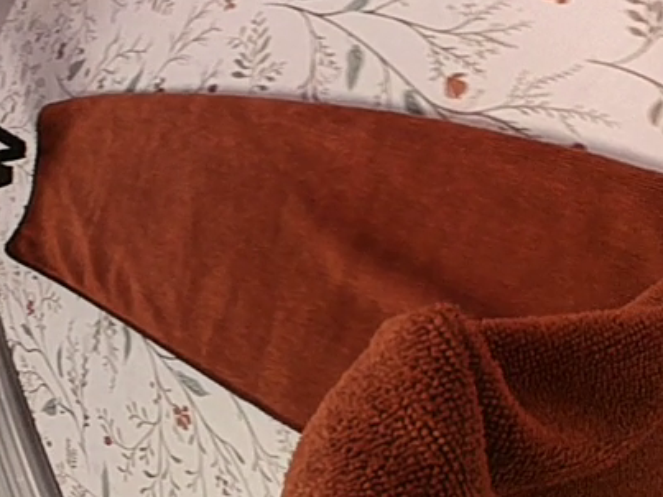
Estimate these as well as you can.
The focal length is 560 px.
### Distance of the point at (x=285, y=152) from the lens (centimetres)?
26.5 centimetres from the camera.

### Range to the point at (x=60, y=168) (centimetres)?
It's roughly 41.4 centimetres from the lens.

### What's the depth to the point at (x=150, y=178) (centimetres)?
Maybe 33.3 centimetres.

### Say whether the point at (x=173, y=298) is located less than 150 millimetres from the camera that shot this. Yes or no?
no

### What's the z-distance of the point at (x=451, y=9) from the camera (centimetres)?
22.2 centimetres.

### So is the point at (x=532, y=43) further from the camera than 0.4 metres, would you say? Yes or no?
no

